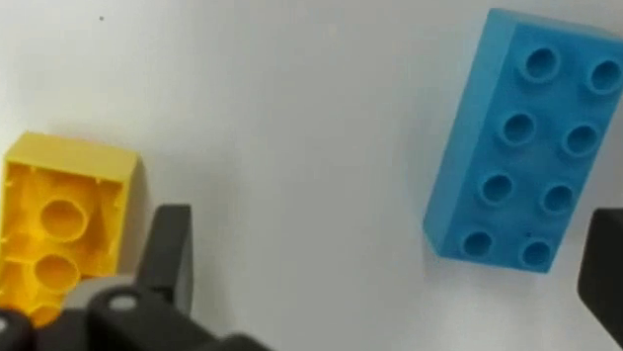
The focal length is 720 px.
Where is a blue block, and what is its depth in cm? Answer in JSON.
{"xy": [532, 150], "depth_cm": 17.7}
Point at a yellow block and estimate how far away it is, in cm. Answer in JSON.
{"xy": [66, 220], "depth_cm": 19.0}
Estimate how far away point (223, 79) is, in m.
0.194
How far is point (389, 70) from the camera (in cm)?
19.3
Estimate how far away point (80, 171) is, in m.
0.182
